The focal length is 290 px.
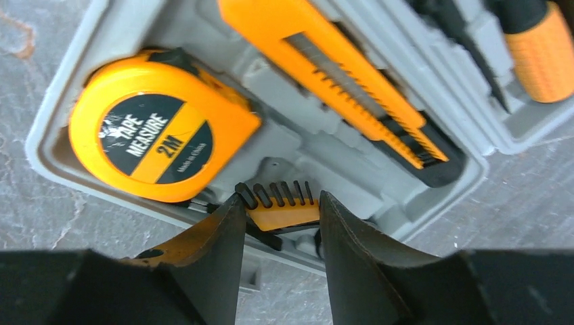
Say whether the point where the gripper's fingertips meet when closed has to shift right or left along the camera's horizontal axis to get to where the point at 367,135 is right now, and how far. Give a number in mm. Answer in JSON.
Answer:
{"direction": "right", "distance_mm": 41}

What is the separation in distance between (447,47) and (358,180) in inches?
2.92

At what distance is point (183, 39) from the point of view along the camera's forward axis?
112 millimetres

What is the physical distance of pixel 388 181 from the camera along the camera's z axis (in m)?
0.17

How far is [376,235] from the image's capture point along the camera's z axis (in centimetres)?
8.9

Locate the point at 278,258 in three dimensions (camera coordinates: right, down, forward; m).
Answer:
(-0.004, 0.060, 0.185)

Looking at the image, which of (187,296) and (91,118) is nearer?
(187,296)

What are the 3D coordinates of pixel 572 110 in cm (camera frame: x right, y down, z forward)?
(15.2, -2.8, 15.4)

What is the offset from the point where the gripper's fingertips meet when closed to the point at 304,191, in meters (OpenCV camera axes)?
(0.011, -0.002, 0.006)

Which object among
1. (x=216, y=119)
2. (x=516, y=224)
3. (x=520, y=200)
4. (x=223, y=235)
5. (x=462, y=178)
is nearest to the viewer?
(x=223, y=235)

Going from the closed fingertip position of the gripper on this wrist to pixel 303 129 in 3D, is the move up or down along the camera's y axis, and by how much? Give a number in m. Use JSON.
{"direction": "up", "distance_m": 0.033}

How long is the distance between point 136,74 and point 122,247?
0.12 meters

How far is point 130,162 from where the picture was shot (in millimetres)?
114

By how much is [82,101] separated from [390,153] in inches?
5.33

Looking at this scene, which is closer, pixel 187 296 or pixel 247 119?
pixel 187 296

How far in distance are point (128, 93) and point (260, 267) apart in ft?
0.51

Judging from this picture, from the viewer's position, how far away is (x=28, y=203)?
0.475 ft

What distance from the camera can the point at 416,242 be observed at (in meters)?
0.24

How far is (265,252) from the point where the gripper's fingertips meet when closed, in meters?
0.05

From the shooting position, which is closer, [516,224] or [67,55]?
[67,55]

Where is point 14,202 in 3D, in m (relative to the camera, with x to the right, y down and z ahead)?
(-0.134, 0.019, 0.143)

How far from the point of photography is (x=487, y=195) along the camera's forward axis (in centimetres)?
22.4

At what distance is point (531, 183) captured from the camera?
0.23 meters

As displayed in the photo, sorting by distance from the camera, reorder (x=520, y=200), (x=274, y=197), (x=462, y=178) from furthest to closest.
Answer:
(x=520, y=200) → (x=462, y=178) → (x=274, y=197)

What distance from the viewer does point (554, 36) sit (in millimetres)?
124

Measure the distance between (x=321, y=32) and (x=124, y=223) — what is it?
0.14 meters

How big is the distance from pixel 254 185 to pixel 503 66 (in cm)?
13.0
